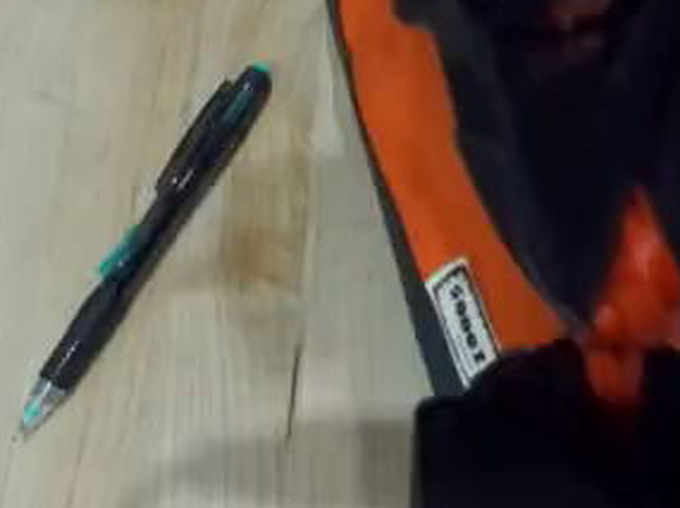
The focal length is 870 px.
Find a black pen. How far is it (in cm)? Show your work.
Position in the image: (223, 125)
Opposite edges: (20, 427), (261, 66)
Size in pixels = √((261 - 20)² + (427 - 66)²) = 434 px
True size ≈ 14.7 cm
Distance = focal length · true size / size in pixels = 870 · 14.7 / 434 = 29.5 cm
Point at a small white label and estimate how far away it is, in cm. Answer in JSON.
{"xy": [449, 287], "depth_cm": 22.8}
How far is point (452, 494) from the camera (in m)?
0.143
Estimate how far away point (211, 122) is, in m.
0.301
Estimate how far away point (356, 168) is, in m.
0.300
